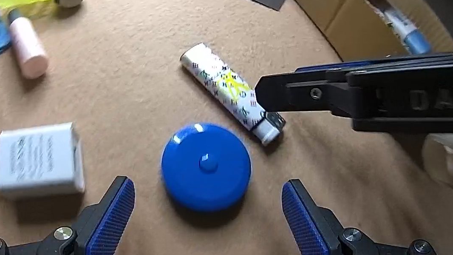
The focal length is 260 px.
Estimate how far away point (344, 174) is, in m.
0.171
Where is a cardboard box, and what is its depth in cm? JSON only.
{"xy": [352, 24], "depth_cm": 19.5}
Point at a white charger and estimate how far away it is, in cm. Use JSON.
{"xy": [38, 161], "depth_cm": 11.3}
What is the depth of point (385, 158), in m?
0.185
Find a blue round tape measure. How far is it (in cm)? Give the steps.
Pixel: (205, 163)
Edge pixels: (161, 167), (250, 167)
Apparent span = 250 - 161 = 89 px
True span ≈ 4.9 cm
Depth = focal length * true span / apparent span = 260 * 4.9 / 89 = 14.3 cm
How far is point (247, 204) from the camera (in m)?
0.149
